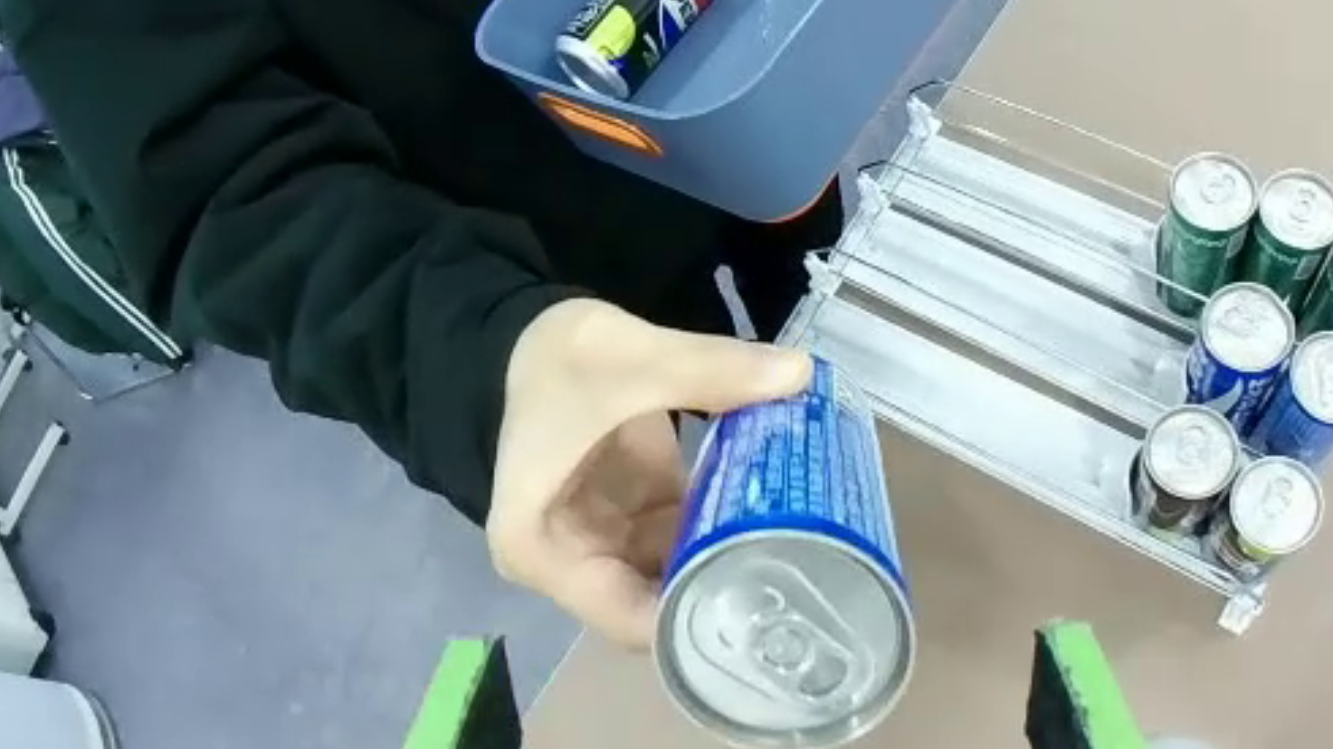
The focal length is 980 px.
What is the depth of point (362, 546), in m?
1.791
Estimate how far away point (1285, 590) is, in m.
0.551
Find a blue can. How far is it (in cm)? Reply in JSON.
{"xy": [785, 622], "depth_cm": 18.3}
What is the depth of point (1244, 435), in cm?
56.0
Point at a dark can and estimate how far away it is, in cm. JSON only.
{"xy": [642, 12], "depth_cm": 51.0}
